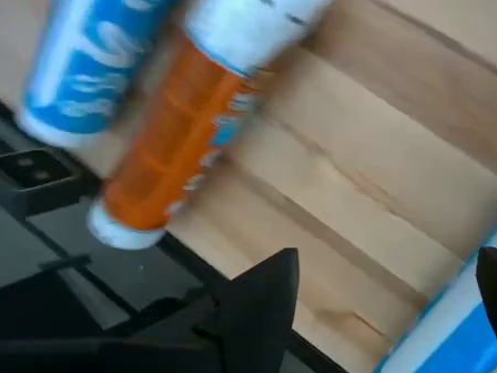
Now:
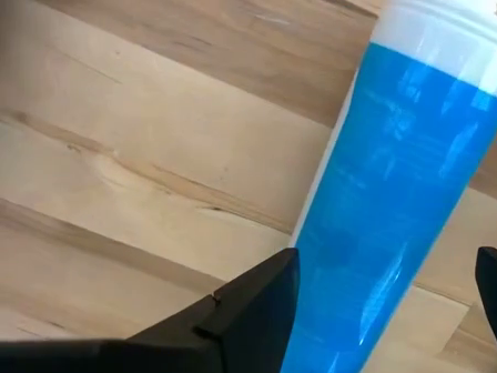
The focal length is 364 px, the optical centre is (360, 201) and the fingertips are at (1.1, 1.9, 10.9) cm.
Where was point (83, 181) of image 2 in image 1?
[308, 172]
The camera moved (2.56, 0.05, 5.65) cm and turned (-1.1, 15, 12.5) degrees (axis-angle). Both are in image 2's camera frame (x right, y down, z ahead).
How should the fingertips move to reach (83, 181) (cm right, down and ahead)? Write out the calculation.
In image 1: (308, 172)
Lens distortion: small
Without the rotation = (308, 172) rotated by (1.1, -15, -12.5) degrees = (199, 186)
Shift in x = 199 - 83 = 116 px
Pixels from centre = 199 - 360 = -161 px
Depth = (focal length * move right - pixels from centre * move ahead) / shift = (364 * 2.56 - (-161) * 5.65) / 116 = (931.84 - (-909.65)) / 116 = 1841.49 / 116 = 15.9 cm
Right of the camera ~ -12.3 cm
Down from the camera ~ -0.9 cm
From the fingertips = (right, down, depth) - fingertips = (-12.3, -0.9, 15.9) - (1.1, 1.9, 10.9) = (-13.4, -2.8, 5.0) cm
Between the fingers? no
